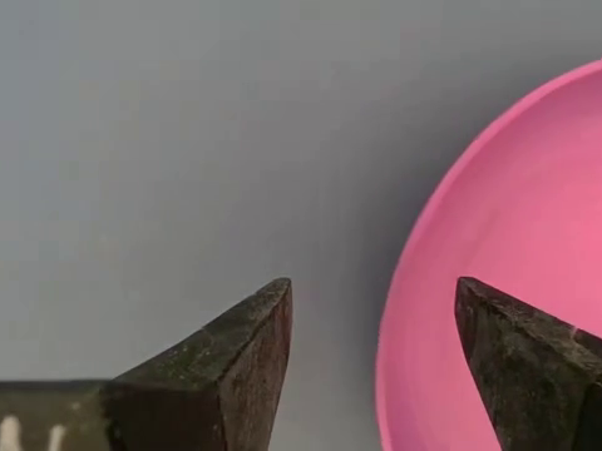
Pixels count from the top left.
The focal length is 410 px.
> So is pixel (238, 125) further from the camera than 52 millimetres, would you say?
Yes
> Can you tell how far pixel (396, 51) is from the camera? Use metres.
0.126 metres
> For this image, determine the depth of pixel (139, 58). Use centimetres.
12.0 centimetres
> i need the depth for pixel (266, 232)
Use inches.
5.1 inches
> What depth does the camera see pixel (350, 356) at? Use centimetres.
13.7 centimetres
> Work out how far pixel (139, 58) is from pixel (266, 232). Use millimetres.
61 millimetres
